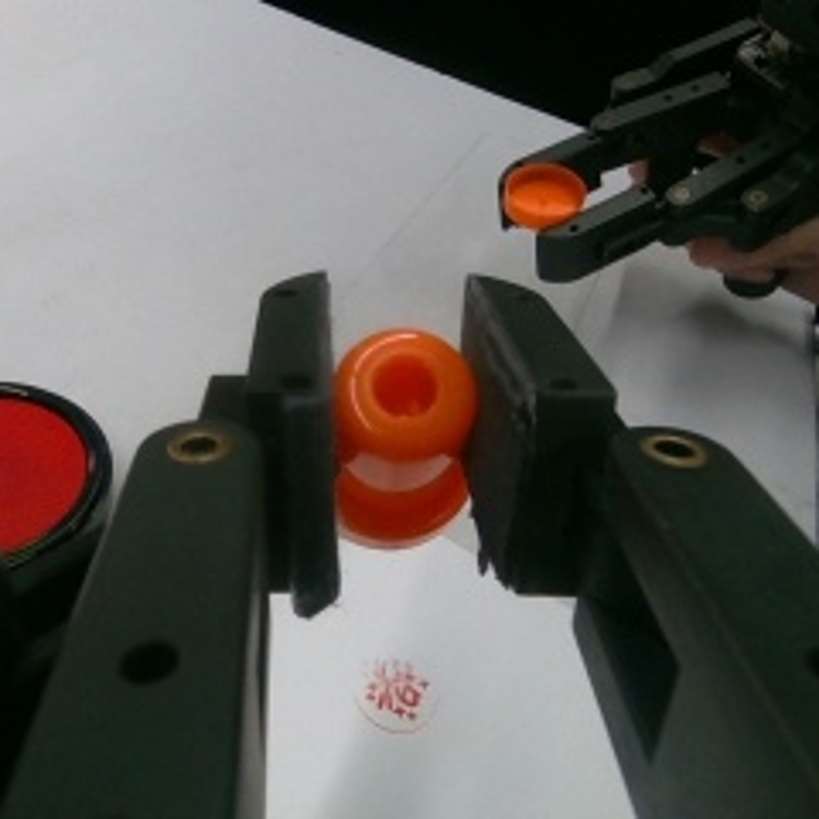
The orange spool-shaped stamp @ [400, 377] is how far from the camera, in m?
0.10 m

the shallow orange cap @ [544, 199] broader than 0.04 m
no

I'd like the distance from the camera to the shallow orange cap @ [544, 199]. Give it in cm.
25 cm

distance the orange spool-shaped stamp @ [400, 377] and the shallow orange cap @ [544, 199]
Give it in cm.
18 cm

